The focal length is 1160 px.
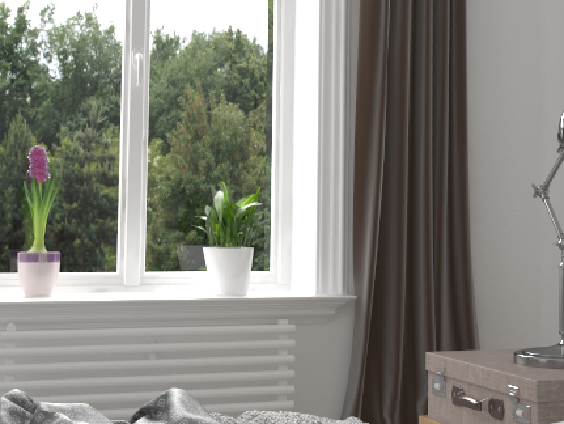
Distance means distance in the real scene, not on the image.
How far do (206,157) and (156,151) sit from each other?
0.18 meters

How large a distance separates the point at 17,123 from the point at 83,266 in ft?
1.72

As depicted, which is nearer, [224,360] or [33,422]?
[33,422]

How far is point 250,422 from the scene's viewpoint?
2042 mm

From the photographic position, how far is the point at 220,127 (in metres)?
4.13

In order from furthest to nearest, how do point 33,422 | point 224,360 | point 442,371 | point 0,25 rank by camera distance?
point 0,25 > point 224,360 > point 442,371 > point 33,422

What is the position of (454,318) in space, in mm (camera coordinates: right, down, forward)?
(585, 361, 3920)

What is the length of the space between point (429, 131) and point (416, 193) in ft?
0.70

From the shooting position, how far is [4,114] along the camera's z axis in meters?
3.93

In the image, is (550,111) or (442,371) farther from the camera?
(550,111)

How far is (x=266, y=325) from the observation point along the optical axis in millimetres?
3698

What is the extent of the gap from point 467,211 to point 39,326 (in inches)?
56.0

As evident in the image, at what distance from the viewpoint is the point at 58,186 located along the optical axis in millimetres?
3777

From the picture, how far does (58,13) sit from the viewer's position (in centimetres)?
398

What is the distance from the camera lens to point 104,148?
4019mm

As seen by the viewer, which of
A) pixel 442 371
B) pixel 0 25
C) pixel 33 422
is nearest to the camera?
pixel 33 422

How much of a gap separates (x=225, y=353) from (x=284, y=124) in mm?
880

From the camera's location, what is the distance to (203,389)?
3.64m

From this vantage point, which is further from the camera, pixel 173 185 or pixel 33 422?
pixel 173 185

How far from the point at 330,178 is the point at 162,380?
86 cm

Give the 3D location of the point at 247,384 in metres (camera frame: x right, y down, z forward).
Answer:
(-0.11, 0.55, 3.79)

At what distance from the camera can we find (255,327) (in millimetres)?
3681

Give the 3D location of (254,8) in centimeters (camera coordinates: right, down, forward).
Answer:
(-10, -73, 417)
